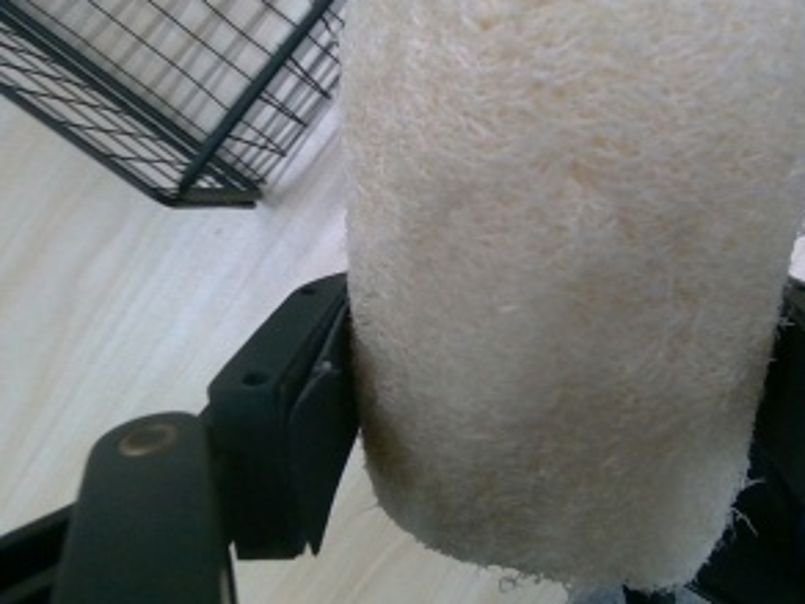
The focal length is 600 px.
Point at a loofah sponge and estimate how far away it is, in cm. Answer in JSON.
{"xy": [585, 81], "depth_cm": 5.6}
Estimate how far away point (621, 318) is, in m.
0.065
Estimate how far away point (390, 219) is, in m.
0.067
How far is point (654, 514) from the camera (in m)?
0.076
